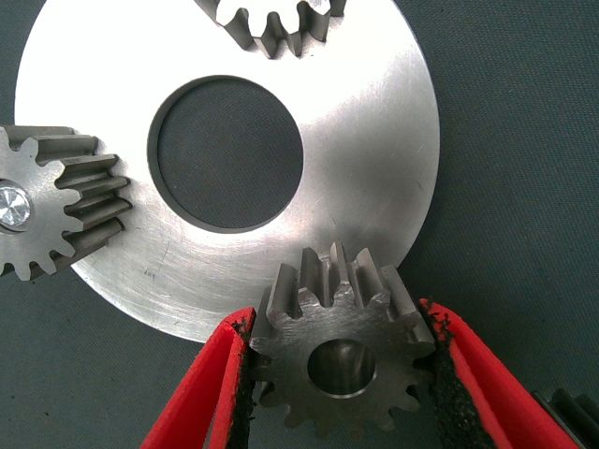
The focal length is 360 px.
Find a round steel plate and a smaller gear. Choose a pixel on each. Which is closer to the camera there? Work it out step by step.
Round steel plate: at (375, 139), depth ≈ 11.4 cm
Smaller gear: at (341, 364), depth ≈ 8.3 cm
Depths: 8.3 < 11.4
Closer: smaller gear
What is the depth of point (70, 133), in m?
0.111
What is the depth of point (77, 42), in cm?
10.6
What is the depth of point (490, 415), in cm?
6.2
